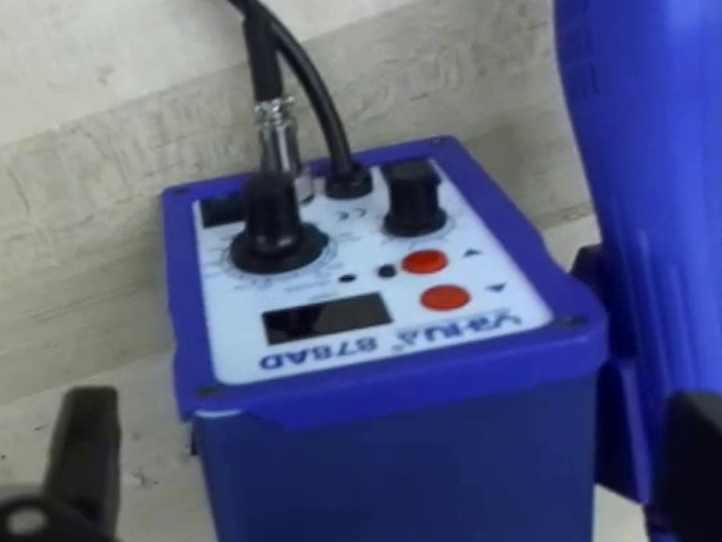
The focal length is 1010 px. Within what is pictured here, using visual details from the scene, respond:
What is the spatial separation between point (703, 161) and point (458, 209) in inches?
2.60

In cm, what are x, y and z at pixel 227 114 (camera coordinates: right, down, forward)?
(-4.5, -5.2, 33.5)

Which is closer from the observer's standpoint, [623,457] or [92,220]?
[623,457]

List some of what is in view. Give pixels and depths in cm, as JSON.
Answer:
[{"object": "station", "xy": [403, 541], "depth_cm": 24.9}, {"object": "gun", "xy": [644, 99], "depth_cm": 26.4}]

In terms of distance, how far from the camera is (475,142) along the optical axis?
359 millimetres

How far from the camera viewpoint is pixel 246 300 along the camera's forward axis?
0.267 metres

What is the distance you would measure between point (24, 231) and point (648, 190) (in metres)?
0.199

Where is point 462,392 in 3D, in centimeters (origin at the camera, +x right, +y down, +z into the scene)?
(2.2, 2.8, 23.2)

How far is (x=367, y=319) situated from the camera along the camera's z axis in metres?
0.253

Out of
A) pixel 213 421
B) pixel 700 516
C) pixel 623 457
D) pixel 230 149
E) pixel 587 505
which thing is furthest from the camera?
pixel 230 149

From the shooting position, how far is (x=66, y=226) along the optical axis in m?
0.341

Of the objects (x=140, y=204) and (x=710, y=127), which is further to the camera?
(x=140, y=204)

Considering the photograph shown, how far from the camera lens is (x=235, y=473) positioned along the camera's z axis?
230 millimetres

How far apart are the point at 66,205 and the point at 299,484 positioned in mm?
152

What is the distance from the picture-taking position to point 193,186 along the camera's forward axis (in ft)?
1.100

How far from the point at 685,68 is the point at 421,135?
11.1 cm

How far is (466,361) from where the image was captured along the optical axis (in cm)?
23.0

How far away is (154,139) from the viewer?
334mm
